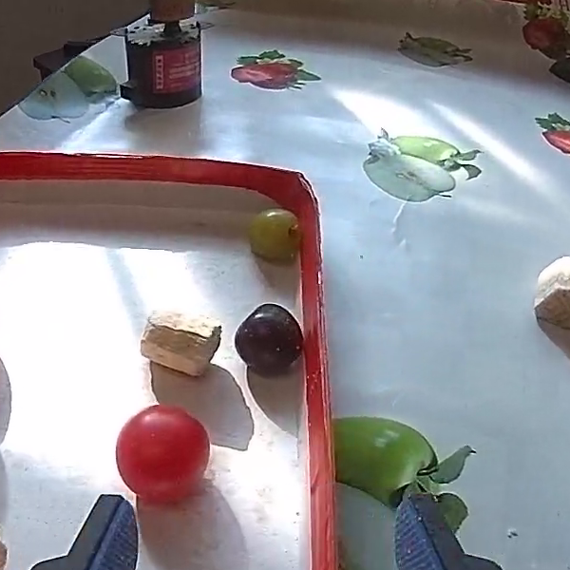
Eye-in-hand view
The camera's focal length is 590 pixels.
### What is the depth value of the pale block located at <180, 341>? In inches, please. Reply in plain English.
Measured from the camera, the pale block located at <180, 341> is 8.8 in away.

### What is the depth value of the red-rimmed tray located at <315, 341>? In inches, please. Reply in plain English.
Measured from the camera, the red-rimmed tray located at <315, 341> is 8.9 in away.

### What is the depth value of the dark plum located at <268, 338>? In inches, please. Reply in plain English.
Measured from the camera, the dark plum located at <268, 338> is 9.1 in away.

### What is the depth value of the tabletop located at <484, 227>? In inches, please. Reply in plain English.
Measured from the camera, the tabletop located at <484, 227> is 12.9 in away.

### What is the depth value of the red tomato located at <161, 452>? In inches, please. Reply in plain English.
Measured from the camera, the red tomato located at <161, 452> is 7.3 in away.

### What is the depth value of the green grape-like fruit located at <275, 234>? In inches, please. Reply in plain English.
Measured from the camera, the green grape-like fruit located at <275, 234> is 11.0 in away.

